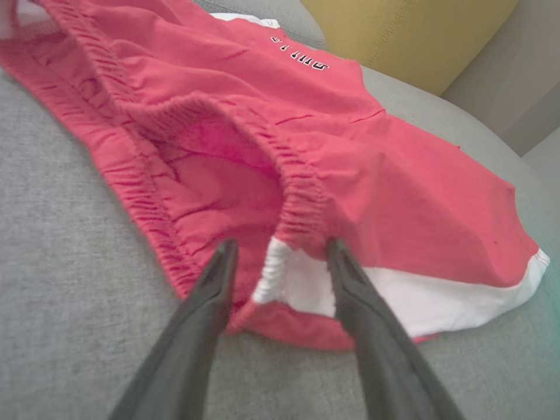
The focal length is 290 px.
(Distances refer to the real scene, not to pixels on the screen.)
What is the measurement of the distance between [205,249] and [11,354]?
0.214 ft

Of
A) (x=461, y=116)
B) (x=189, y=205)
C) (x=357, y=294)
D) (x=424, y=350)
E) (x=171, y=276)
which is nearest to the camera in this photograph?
(x=357, y=294)

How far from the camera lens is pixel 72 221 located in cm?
10.2

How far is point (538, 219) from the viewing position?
1.074ft

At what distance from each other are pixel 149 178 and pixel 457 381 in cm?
18.0

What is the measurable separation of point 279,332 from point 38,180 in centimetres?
10.8

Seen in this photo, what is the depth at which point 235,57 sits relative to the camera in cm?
18.8

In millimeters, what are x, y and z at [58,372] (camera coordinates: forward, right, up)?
(78, -64, -47)

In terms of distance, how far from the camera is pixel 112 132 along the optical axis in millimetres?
120

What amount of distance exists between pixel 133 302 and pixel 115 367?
2.0 cm

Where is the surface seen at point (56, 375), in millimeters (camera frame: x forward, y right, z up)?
(77, -65, -48)

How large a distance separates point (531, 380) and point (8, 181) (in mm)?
299

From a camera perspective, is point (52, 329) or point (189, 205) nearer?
point (52, 329)

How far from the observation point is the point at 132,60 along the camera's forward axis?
0.132m

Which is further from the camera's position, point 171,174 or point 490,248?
point 490,248

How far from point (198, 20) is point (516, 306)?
30.1 centimetres

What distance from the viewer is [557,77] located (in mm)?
565

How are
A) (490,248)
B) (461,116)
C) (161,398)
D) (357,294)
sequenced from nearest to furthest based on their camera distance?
1. (161,398)
2. (357,294)
3. (490,248)
4. (461,116)

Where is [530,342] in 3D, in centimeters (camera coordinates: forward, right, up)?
(18.9, 17.6, -9.3)

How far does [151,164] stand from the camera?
12.2 centimetres

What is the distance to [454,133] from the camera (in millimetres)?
371

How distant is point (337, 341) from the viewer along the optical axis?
11.4 centimetres
